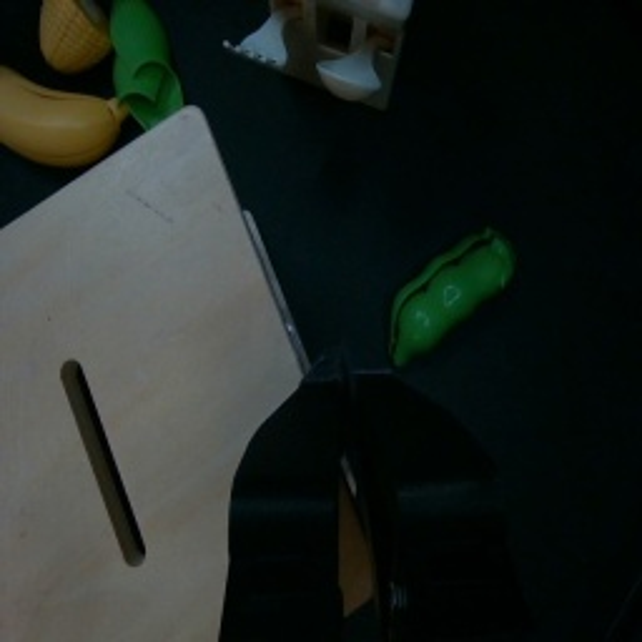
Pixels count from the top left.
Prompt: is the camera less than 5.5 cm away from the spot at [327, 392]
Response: No

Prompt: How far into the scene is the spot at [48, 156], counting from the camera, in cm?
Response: It's about 22.5 cm away.

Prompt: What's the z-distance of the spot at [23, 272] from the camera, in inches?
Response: About 5.4 in from the camera.

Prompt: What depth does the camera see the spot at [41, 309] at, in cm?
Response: About 13.6 cm from the camera.

